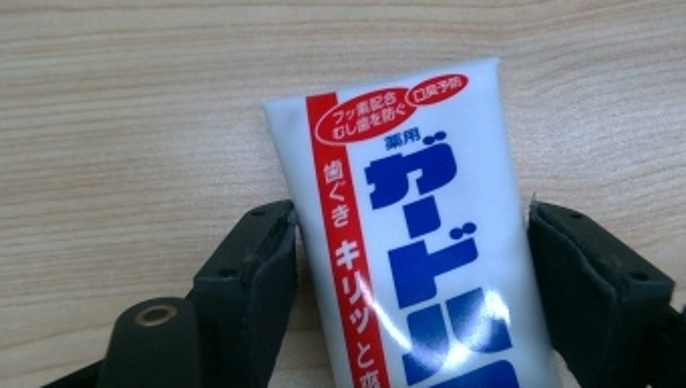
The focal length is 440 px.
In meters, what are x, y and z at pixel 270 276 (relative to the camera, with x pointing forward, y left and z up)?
(0.076, 0.012, -0.014)

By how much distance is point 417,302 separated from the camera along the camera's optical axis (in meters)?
0.07

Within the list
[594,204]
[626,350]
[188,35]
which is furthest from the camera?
[188,35]

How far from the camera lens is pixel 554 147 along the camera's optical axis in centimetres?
11.5

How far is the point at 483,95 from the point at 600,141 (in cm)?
5.0

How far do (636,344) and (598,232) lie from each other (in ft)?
0.07

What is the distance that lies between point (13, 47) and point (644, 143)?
18.4 centimetres

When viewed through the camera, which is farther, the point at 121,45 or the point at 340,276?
the point at 121,45

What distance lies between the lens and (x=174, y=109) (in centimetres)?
12.7

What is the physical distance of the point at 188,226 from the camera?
118mm

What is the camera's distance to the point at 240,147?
0.403ft

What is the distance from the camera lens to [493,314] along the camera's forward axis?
0.07m

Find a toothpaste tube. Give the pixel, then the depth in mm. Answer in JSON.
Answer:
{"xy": [425, 270], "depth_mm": 72}

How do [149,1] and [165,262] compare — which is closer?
[165,262]

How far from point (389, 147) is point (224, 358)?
47mm

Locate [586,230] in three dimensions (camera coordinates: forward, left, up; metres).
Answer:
(0.077, -0.045, -0.007)

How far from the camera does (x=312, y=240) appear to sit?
0.08m

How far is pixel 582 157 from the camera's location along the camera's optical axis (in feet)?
0.37
